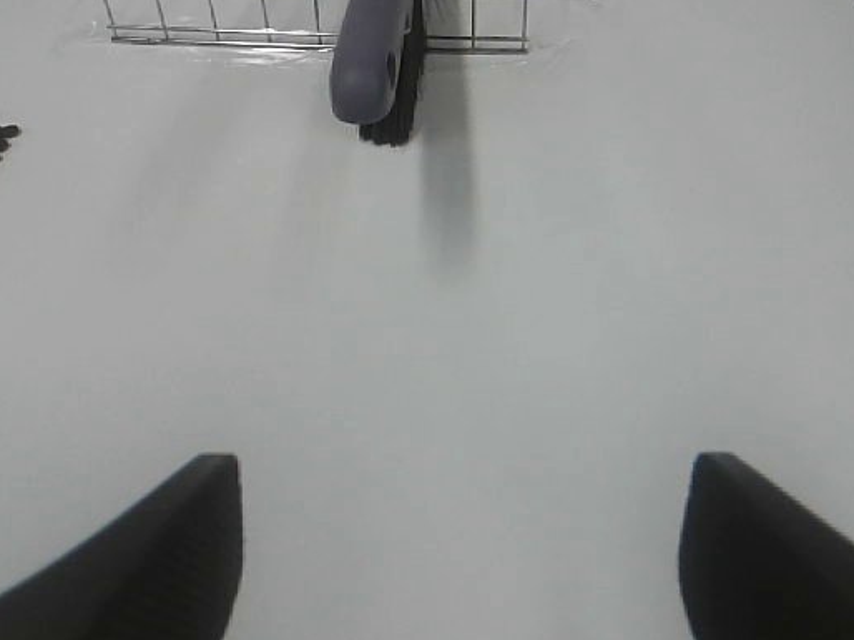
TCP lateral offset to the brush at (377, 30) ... Left 3.3 cm.
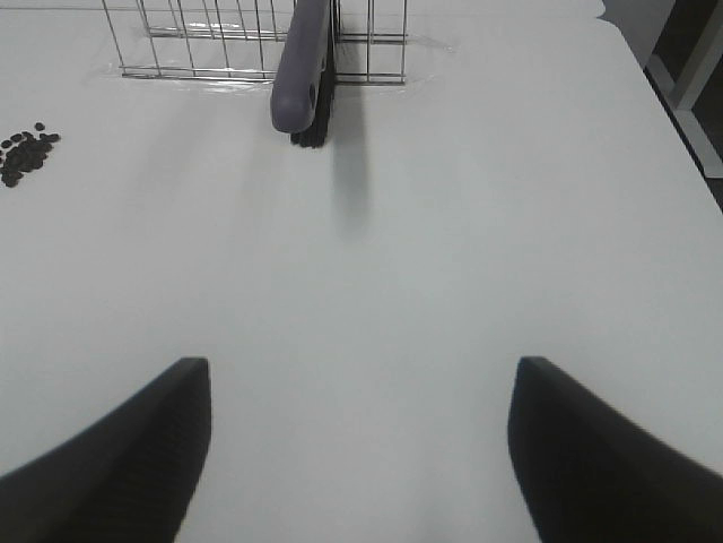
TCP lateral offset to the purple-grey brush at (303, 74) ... Left 3.2 cm.
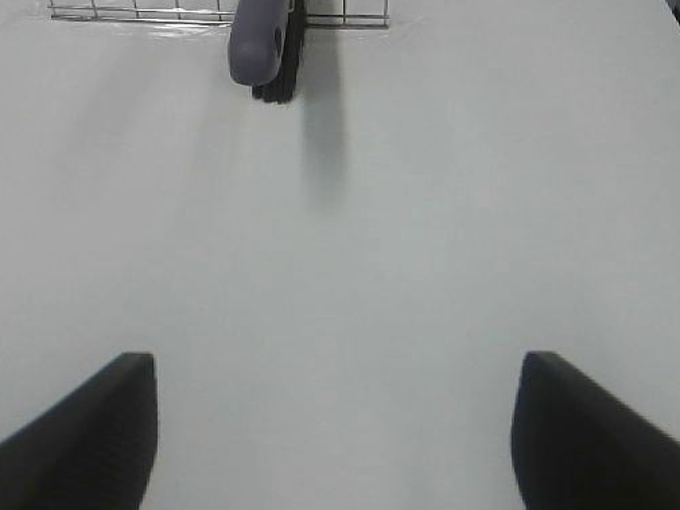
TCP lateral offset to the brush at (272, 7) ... Left 3.0 cm.
